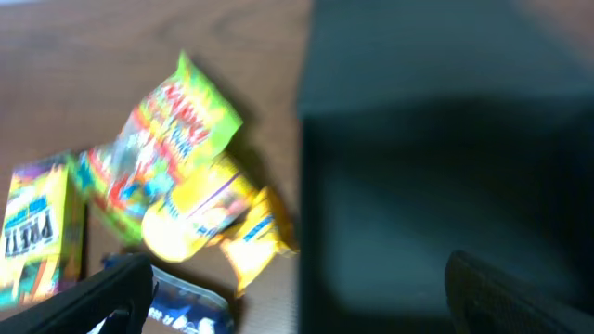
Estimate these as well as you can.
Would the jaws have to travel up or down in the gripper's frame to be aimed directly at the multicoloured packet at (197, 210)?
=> down
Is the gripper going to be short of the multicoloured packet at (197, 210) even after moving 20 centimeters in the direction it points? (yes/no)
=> no
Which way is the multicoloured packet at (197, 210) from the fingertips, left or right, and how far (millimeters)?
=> 81 millimeters left
